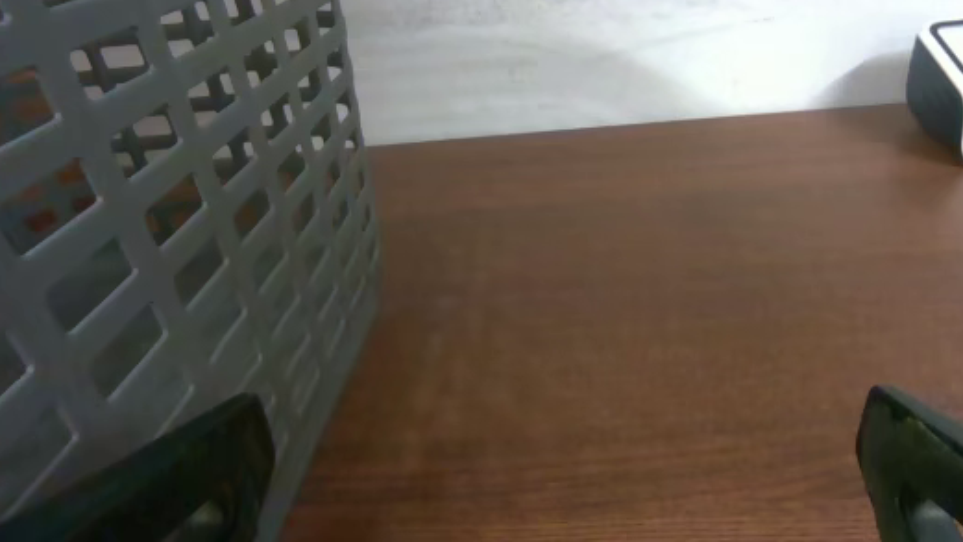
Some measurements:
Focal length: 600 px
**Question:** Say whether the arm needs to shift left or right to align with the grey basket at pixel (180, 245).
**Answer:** Left

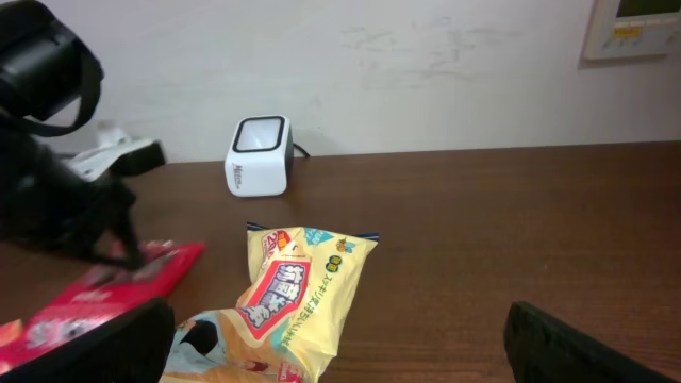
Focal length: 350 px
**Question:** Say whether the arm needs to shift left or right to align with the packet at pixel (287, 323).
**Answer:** Left

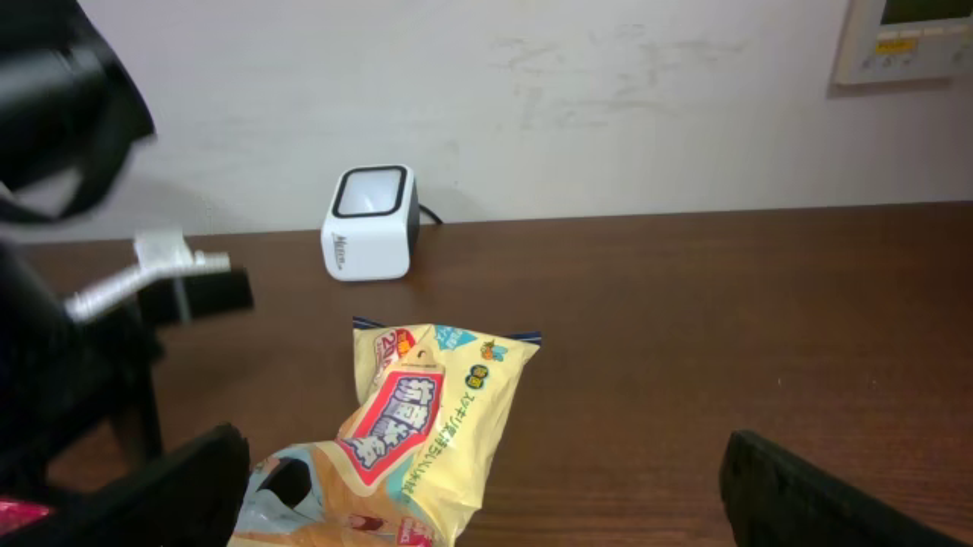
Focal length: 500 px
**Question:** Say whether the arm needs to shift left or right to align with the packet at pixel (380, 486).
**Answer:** Left

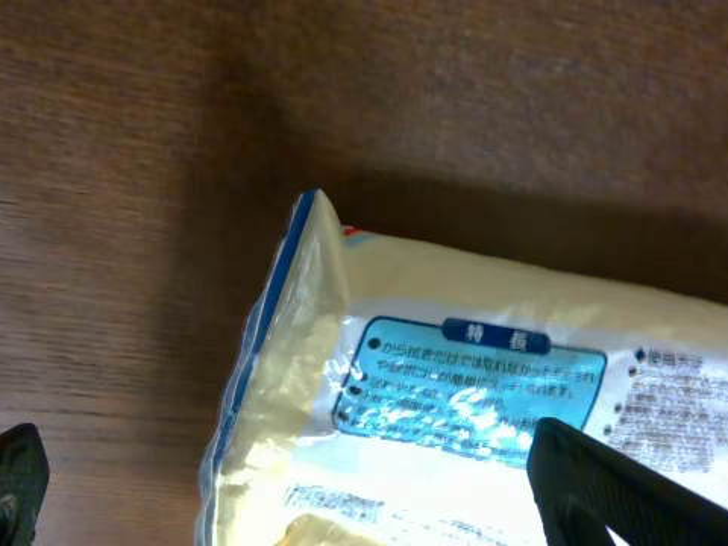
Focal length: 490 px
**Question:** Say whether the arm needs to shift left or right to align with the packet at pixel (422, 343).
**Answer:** Right

